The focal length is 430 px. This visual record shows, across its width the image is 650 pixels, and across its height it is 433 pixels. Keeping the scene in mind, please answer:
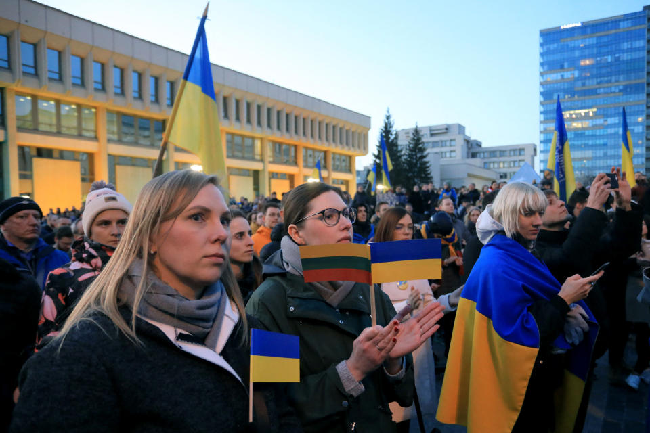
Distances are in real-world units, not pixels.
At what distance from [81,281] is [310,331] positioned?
153 cm

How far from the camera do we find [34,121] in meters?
27.3

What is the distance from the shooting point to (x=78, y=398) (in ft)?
4.00

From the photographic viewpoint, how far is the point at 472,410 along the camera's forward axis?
2922mm

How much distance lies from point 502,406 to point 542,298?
775mm

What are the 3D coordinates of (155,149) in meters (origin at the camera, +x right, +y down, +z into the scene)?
(-13.16, -5.17, 33.56)

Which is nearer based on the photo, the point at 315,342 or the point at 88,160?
the point at 315,342

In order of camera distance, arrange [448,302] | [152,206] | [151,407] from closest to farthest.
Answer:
[151,407]
[152,206]
[448,302]

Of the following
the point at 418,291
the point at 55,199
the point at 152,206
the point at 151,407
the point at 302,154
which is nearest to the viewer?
the point at 151,407

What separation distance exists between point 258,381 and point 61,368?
0.63 m

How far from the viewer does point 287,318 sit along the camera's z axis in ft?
6.82

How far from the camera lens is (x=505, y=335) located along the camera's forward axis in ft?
9.23

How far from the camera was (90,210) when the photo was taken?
3.08 meters

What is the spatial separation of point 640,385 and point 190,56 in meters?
6.47

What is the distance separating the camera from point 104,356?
51.1 inches

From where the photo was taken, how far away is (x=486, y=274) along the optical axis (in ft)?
9.84

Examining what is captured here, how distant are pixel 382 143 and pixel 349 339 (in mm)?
14396

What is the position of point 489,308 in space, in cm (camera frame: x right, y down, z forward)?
(112, 63, 296)

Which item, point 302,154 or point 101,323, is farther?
point 302,154

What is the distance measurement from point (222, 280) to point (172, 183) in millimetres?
480

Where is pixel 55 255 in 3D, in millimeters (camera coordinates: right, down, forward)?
(-2942, 426, 4730)

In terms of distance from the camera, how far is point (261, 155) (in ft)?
143

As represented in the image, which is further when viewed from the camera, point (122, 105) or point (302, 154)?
point (302, 154)
